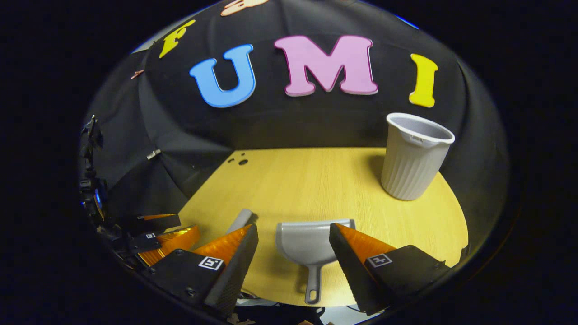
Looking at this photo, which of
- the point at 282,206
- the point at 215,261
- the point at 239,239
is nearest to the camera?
the point at 215,261

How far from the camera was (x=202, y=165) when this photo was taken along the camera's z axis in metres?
0.72

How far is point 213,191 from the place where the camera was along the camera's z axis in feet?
1.94

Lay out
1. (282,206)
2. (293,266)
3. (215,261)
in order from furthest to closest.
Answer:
1. (282,206)
2. (293,266)
3. (215,261)

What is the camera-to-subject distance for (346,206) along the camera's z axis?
0.42 m

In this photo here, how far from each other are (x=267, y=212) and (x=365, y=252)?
16.11 inches

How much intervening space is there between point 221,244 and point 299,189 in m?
0.43

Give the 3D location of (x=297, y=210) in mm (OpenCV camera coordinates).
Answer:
(25, 160, 442)

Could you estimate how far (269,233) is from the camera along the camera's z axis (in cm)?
38.3

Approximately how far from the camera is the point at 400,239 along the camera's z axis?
0.854 ft

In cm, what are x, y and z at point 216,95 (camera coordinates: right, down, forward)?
(-28.2, -31.0, 44.1)

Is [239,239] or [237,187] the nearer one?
[239,239]

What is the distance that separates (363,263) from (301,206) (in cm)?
39.2

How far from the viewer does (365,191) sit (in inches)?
17.56

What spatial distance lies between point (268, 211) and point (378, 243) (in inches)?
16.11

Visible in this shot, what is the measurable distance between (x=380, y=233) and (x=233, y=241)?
1.270 ft

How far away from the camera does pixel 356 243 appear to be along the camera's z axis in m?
0.09

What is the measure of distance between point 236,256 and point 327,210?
38.1cm

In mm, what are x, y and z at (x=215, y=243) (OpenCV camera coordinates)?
(-63, 74, 94)

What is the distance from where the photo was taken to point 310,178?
0.55 meters

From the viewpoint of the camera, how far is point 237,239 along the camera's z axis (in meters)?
0.11

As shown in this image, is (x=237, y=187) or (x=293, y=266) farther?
(x=237, y=187)

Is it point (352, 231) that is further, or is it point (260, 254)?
point (260, 254)
